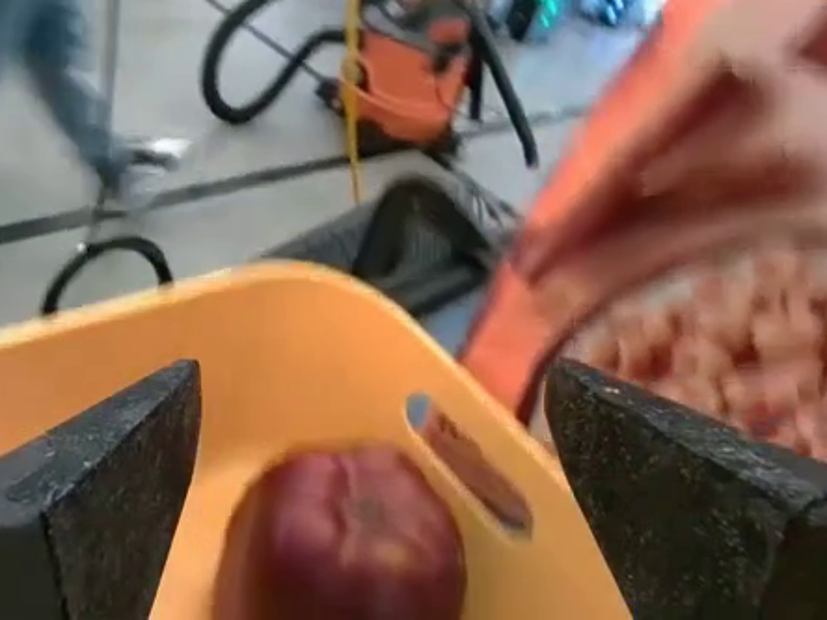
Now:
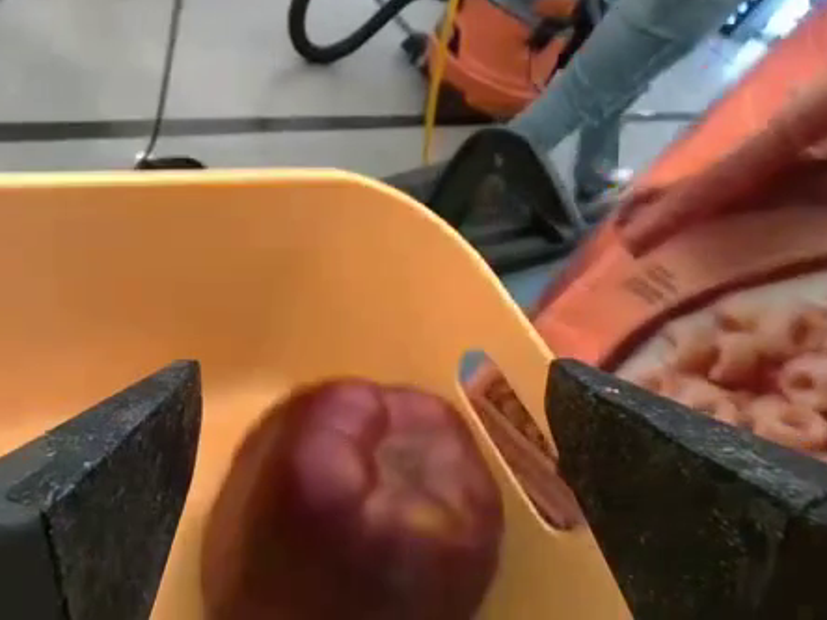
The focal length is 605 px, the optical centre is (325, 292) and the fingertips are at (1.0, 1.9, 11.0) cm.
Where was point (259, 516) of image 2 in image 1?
[255, 582]
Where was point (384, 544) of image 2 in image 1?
[359, 580]
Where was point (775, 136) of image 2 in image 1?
[609, 175]
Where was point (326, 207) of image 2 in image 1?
[276, 301]
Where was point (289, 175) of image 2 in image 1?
[237, 280]
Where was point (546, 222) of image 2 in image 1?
[467, 253]
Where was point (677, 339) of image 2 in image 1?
[585, 346]
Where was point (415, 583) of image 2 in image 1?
[392, 609]
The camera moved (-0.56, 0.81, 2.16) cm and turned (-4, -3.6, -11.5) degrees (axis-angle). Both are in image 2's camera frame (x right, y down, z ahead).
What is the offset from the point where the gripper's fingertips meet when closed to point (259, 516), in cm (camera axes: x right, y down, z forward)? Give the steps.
Match in image 1: (255, 582)
Lens distortion: small
With the camera's turn undone = (255, 582) rotated by (4, 3.6, 11.5) degrees = (244, 515)
Parallax in x = 244 − 259 = -15 px
Pixels from centre = 244 − 325 = -81 px
Depth = (focal length × move right − pixels from centre × move ahead) ÷ parallax = (605 × (-0.56) − (-81) × 2.16) ÷ (-15) = (-338.8 − (-174.96)) ÷ (-15) = -163.84 ÷ (-15) = 10.9 cm
Right of the camera = (x − centre x) × depth ÷ focal length = (259 − 325) × 10.9 ÷ 605 = -1.2 cm
Down from the camera = (y − centre y) × depth ÷ focal length = (516 − 292) × 10.9 ÷ 605 = 4.0 cm
Offset = (right, down, depth) − fingertips = (-1.2, 4.0, 10.9) − (1.0, 1.9, 11.0) = (-2.2, 2.1, -0.1) cm
Between the fingers? no
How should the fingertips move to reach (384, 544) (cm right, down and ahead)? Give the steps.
Match in image 1: (359, 580)
Lens distortion: small
With the camera's turn undone = (359, 580) rotated by (4, 3.6, 11.5) degrees = (343, 535)
Parallax in x = 343 − 384 = -41 px
Pixels from centre = 343 − 325 = 18 px
Depth = (focal length × move right − pixels from centre × move ahead) ÷ parallax = (605 × (-0.56) − 18 × 2.16) ÷ (-41) = (-338.8 − 38.88) ÷ (-41) = -377.68 ÷ (-41) = 9.2 cm
Right of the camera = (x − centre x) × depth ÷ focal length = (384 − 325) × 9.2 ÷ 605 = 0.9 cm
Down from the camera = (y − centre y) × depth ÷ focal length = (544 − 292) × 9.2 ÷ 605 = 3.8 cm
Offset = (right, down, depth) − fingertips = (0.9, 3.8, 9.2) − (1.0, 1.9, 11.0) = (-0.1, 1.9, -1.8) cm
Between the fingers? maybe
